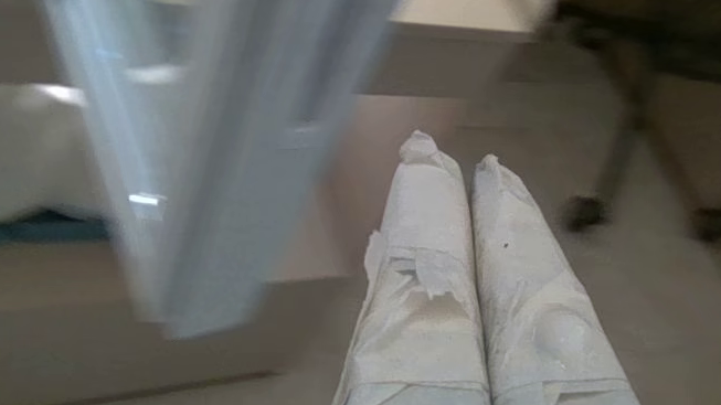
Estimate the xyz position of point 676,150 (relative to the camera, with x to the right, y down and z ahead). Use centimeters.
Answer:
(93.4, -15.4, 206.5)

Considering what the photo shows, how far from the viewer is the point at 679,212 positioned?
201.3 centimetres

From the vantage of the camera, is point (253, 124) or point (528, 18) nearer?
point (253, 124)

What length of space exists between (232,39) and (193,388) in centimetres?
113.5

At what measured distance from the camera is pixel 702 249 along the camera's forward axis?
6.447ft

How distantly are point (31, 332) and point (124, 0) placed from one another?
64.5 cm

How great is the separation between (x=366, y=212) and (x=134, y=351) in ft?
1.322

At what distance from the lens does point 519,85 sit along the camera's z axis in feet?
6.834

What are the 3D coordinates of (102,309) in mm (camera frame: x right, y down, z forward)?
(-325, 136, 924)

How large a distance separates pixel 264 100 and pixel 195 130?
3.4 cm

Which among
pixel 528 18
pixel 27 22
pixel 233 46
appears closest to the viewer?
pixel 233 46

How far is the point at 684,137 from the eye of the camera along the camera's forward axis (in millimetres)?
2038

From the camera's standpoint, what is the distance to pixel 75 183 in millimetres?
832

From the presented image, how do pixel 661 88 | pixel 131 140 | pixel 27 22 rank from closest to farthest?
1. pixel 131 140
2. pixel 27 22
3. pixel 661 88

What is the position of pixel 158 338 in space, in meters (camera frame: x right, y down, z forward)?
(-0.288, 0.195, 1.042)

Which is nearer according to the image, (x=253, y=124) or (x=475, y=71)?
(x=253, y=124)

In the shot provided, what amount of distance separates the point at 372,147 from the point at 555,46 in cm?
149.8

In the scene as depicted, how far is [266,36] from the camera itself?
0.222 m

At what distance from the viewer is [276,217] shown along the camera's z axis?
1.013 ft

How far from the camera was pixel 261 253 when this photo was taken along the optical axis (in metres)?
0.332

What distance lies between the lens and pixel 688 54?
1595mm

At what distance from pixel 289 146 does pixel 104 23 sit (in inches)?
7.45
